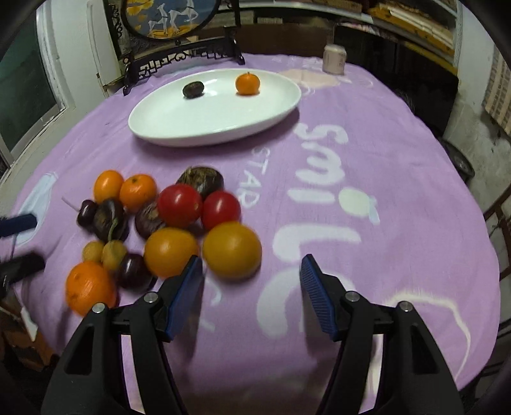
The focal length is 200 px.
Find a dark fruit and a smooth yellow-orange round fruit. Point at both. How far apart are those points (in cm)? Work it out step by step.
Dark fruit: at (194, 90), depth ≈ 28.3 cm
Smooth yellow-orange round fruit: at (231, 247), depth ≈ 10.8 cm
Gap across the image ≈ 24.2 cm
Depth gap = 28.3 − 10.8 = 17.5 cm
Distance = √(gap across the image² + depth gap²) = √(24.2² + 17.5²) = 29.9 cm
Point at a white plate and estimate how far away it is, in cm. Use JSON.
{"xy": [165, 118], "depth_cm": 25.6}
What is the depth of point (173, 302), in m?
0.073
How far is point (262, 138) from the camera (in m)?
0.218
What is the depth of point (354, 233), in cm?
13.8
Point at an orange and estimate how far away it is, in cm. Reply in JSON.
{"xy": [169, 248], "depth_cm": 10.9}
